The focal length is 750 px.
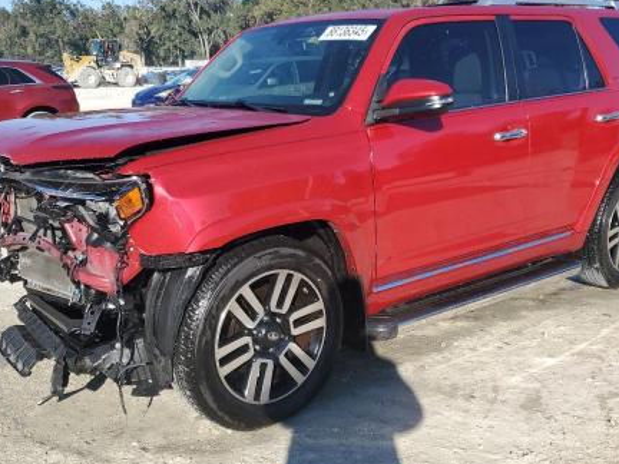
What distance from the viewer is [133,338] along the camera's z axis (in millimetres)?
3313

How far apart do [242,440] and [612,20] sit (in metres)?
3.98

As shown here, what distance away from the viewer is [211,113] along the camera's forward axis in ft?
13.0

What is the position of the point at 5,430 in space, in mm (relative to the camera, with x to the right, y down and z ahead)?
(-1486, 968, 3655)

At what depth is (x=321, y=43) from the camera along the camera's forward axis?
4.22 meters

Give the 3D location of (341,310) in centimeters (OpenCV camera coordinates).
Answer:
(16, 39, 371)

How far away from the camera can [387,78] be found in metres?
3.91

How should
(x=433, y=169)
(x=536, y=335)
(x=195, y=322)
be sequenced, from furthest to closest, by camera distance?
1. (x=536, y=335)
2. (x=433, y=169)
3. (x=195, y=322)

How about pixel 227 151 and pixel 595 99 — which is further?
pixel 595 99

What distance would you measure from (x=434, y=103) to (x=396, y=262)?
848 mm

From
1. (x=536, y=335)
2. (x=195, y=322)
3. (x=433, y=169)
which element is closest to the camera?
(x=195, y=322)

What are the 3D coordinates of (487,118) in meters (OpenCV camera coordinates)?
(1.01, -0.65, 4.25)

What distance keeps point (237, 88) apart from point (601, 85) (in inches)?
96.6

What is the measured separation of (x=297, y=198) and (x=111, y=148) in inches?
33.2

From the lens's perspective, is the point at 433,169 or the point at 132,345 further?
the point at 433,169

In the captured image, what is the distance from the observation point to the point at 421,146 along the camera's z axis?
153 inches

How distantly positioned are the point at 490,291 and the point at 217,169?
1.86 metres

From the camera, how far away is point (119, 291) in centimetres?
323

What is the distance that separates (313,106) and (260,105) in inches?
16.0

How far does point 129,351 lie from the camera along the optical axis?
10.8ft

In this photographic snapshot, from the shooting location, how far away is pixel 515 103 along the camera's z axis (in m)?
4.43

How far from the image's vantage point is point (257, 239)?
3.40 m

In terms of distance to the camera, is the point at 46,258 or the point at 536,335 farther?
the point at 536,335
